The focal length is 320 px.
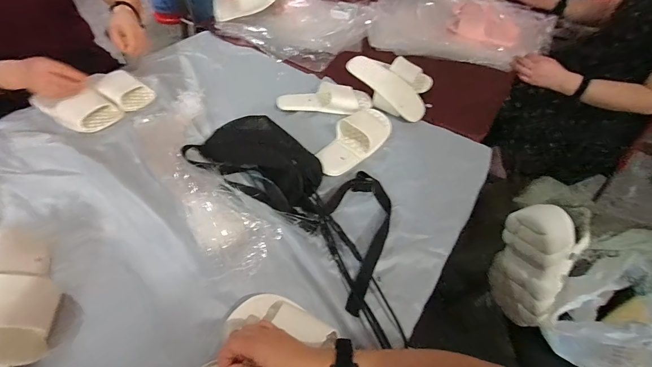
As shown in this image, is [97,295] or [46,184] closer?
[97,295]

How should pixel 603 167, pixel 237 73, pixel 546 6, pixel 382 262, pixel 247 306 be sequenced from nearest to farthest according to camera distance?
pixel 247 306, pixel 382 262, pixel 237 73, pixel 603 167, pixel 546 6

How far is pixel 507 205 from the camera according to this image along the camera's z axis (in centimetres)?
82.1

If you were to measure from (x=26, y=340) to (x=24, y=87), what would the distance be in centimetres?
53.0

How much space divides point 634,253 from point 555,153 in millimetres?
508

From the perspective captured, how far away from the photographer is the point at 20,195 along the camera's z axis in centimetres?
59.7

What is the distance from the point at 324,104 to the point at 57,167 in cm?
58.0

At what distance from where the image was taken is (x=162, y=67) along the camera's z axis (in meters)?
0.894

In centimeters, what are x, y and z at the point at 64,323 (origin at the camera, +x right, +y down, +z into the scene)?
(-37.8, 20.3, 45.7)

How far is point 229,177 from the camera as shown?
0.632 metres

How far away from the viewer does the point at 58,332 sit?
17.64 inches

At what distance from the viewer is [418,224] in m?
0.603

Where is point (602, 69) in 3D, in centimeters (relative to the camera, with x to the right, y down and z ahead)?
(89.7, -36.9, 102.2)

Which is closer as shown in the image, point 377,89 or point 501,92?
point 377,89

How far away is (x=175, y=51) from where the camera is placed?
0.964 metres

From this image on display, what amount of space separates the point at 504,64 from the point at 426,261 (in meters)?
0.763

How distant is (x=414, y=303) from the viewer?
50.0 centimetres

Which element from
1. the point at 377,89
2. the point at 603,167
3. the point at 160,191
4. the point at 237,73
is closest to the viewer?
the point at 160,191

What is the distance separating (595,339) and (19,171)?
1139 millimetres

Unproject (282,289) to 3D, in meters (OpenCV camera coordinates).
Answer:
(-0.069, 0.169, 0.502)

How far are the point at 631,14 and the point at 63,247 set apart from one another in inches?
58.55

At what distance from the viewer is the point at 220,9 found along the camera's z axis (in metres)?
1.013

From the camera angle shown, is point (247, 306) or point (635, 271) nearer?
point (247, 306)
